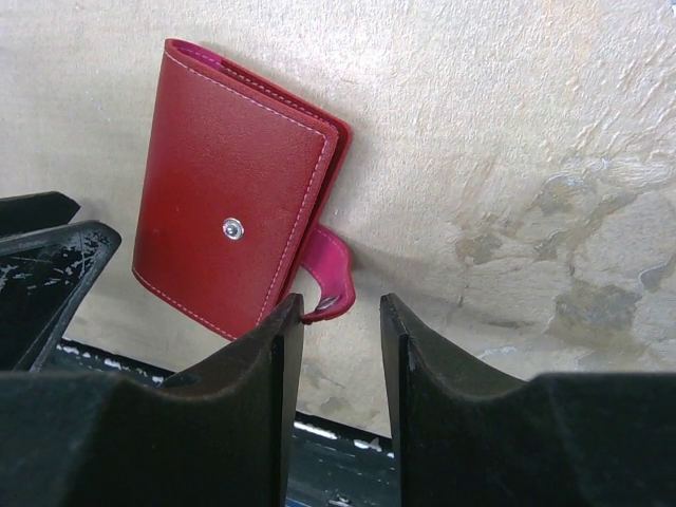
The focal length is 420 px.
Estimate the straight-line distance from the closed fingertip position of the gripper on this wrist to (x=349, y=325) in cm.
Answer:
3.5

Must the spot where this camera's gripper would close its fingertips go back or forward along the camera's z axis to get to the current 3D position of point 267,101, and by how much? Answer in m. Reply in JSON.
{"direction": "back", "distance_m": 0.019}

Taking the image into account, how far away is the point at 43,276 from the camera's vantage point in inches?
5.43

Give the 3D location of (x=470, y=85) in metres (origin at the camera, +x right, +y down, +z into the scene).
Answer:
(0.039, -0.055, 0.130)

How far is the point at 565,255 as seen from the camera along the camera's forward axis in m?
0.139

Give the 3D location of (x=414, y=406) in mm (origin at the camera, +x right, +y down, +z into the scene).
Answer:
(12, 26, 74)

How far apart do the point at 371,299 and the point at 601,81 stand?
0.108m

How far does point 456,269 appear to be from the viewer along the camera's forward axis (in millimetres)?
155

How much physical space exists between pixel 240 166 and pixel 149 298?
11.9 cm

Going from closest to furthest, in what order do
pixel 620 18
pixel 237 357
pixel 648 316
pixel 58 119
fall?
pixel 237 357 → pixel 620 18 → pixel 648 316 → pixel 58 119

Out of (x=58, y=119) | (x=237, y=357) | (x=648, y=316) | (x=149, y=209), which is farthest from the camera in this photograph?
(x=58, y=119)

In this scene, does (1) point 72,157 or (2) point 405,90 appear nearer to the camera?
(2) point 405,90

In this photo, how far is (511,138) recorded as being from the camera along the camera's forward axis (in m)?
0.131

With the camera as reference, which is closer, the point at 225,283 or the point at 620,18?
the point at 620,18

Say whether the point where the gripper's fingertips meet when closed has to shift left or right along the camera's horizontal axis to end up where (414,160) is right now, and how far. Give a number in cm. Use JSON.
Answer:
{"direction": "right", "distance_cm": 2.5}

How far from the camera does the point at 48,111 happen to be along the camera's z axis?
19.8 cm

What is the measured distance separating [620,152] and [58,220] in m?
0.232

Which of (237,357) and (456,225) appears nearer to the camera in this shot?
(237,357)

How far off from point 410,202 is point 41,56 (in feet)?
0.593

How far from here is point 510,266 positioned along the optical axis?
0.147 metres

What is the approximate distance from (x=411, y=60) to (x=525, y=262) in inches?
3.08

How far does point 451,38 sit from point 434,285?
85 millimetres

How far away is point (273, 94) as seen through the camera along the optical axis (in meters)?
0.149

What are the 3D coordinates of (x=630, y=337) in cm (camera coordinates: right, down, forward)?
(9.8, 2.7, 14.1)

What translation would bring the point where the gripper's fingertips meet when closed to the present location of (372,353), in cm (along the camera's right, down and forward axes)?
(1.3, 2.6, 3.4)

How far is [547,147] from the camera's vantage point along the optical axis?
129 millimetres

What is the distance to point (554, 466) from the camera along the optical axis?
0.032m
